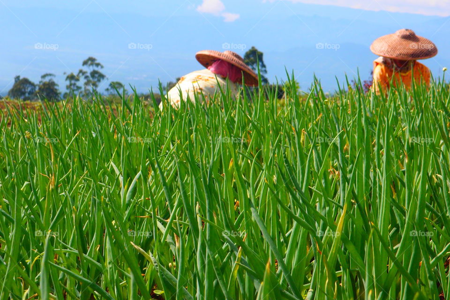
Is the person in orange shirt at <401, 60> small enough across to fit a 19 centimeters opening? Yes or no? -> no
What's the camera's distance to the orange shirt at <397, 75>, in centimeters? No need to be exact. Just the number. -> 432
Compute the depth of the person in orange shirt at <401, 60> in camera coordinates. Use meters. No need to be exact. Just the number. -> 4.42
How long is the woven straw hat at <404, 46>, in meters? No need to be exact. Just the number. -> 0.45
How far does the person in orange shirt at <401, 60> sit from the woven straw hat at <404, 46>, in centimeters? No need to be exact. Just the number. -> 16
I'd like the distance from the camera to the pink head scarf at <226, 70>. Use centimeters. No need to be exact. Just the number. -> 427
